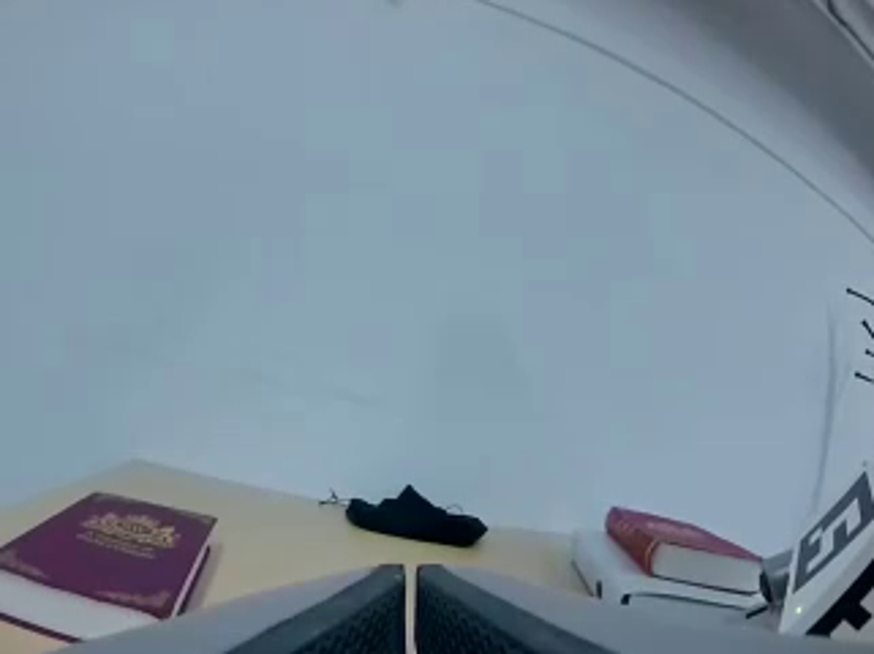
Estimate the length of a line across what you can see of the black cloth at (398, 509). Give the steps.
Actual span ≈ 25.4 cm
Opposite edges: (351, 500), (484, 527)
Span in pixels = √((484 - 351)² + (527 - 500)²) = 136 px
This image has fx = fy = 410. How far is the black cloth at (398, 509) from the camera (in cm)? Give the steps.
Depth = focal length · actual span / span in pixels = 410 · 25.4 / 136 = 76.6 cm
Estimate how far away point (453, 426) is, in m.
0.855
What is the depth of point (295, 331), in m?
0.808
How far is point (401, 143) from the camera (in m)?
0.864
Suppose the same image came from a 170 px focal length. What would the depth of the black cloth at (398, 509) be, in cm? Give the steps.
Depth = focal length · actual span / span in pixels = 170 · 25.4 / 136 = 31.8 cm
